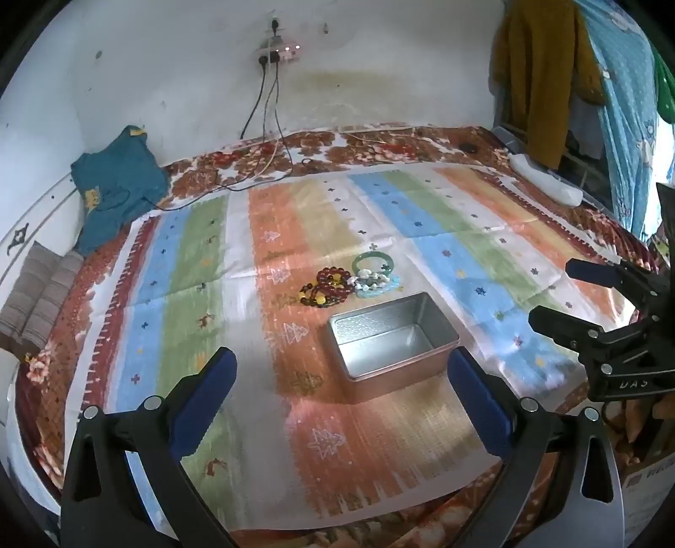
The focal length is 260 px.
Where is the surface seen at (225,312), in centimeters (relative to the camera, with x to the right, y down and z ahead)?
(-18.9, 5.5, 39.0)

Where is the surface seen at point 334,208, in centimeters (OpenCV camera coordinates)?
(-1.8, -17.6, 63.4)

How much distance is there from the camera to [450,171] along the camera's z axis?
0.864 metres

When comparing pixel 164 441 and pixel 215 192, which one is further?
pixel 215 192

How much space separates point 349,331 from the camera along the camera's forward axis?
1.107 feet

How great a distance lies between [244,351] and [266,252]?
23.4 centimetres

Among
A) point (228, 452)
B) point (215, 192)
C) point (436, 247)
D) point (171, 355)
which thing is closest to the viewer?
point (228, 452)

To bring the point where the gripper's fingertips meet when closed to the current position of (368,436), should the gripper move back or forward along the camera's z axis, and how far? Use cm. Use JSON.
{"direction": "forward", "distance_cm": 12.0}

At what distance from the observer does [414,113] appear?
1.038 m

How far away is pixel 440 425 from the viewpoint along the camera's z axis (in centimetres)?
24.8

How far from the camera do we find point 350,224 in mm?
576

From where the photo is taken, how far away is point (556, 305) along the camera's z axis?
38.5 cm

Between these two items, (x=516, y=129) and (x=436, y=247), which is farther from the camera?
(x=516, y=129)

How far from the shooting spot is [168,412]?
2.45 inches

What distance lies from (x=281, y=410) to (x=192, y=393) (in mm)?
228

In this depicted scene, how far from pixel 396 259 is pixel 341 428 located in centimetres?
32.3

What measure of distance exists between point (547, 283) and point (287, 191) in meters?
0.707

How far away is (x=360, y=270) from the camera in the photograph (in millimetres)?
460

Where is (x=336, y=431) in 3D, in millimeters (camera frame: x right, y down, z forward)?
(-6, 174, 257)

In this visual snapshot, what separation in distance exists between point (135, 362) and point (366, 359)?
36.9cm

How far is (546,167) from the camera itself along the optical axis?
2.696 feet

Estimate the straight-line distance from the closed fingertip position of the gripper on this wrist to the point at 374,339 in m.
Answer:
0.236

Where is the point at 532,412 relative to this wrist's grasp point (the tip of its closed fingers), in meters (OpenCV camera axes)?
(0.061, 0.008, -0.073)

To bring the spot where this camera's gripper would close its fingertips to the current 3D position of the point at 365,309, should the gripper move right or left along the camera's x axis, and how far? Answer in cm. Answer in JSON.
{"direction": "right", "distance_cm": 3.0}

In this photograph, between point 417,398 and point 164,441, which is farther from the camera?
point 417,398

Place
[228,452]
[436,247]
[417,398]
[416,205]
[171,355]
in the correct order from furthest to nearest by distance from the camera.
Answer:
[416,205] > [436,247] > [171,355] > [417,398] > [228,452]

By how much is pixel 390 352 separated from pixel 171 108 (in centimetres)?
119.0
